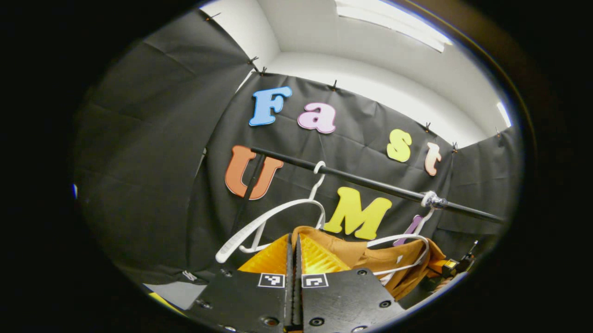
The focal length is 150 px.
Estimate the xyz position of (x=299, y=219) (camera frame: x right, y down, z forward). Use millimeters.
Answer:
(14, 284, 700)

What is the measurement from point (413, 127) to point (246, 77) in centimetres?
124.8

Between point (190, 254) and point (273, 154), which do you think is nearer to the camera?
point (273, 154)

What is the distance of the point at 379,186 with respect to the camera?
22.0cm

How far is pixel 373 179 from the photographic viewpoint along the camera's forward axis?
0.70 metres

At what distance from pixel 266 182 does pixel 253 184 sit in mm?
344

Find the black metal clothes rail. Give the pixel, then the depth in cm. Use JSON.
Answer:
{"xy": [370, 184], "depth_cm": 22.8}

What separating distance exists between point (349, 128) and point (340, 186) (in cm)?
37.1

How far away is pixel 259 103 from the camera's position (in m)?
0.81

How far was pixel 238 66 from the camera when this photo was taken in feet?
2.40

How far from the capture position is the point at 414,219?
631mm

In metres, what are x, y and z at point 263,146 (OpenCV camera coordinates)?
(-0.179, -0.140, 0.785)

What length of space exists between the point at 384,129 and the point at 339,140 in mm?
304

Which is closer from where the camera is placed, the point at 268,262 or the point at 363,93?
the point at 268,262

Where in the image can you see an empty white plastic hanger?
[267,216]

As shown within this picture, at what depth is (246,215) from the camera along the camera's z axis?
0.71 metres

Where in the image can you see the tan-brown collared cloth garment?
[370,256]

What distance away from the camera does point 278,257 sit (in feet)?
0.30

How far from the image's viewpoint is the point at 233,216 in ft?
2.34

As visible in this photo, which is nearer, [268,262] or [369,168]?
[268,262]
